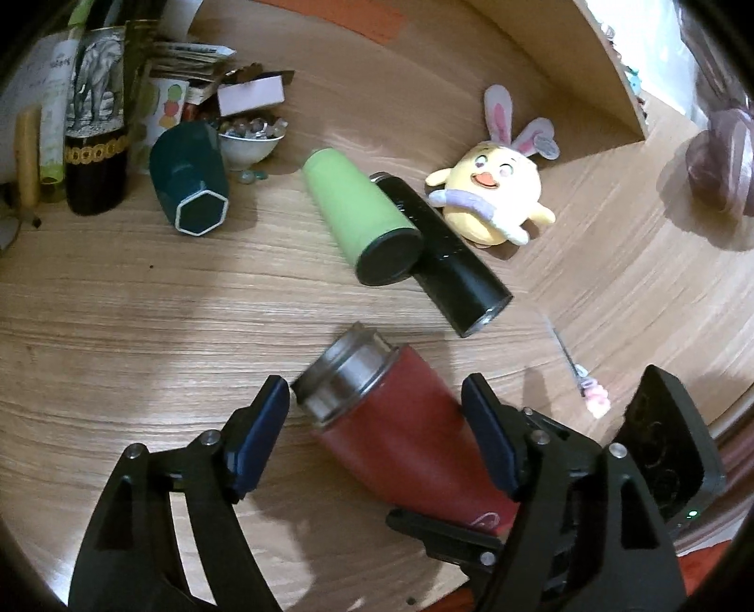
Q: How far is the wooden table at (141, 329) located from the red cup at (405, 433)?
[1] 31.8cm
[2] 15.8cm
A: [2]
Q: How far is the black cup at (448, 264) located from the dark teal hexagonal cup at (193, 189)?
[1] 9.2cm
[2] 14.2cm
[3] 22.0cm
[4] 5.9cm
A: [3]
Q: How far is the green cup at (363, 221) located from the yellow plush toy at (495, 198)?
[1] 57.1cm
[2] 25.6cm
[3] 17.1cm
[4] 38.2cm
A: [2]
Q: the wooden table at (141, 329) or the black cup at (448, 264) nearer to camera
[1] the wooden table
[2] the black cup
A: [1]
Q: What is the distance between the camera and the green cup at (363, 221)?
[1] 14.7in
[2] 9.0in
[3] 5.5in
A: [2]
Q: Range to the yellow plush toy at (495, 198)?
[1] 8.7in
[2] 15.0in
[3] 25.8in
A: [2]
